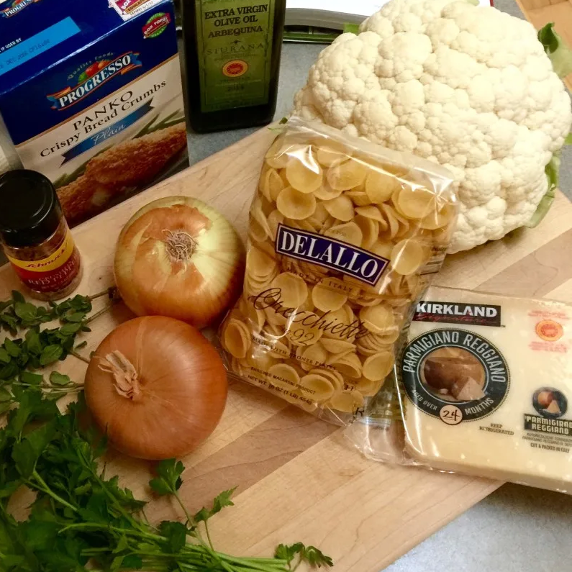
the red pepper flakes jar @ (32, 233) camera distance ... 0.659 meters.
Euclidean the bag of orecchiette pasta @ (334, 266)–the yellow onion @ (155, 387) ... 0.145 meters.
the fresh oregano sprig @ (6, 354) observed depth ... 0.715 meters.
camera-to-spot at (352, 326) distance ... 0.678 meters.
the black jar lid depth estimate ... 0.659 meters.
3D distance between the black jar lid @ (21, 207) and the fresh oregano sprig @ (6, 354) ... 0.119 meters.
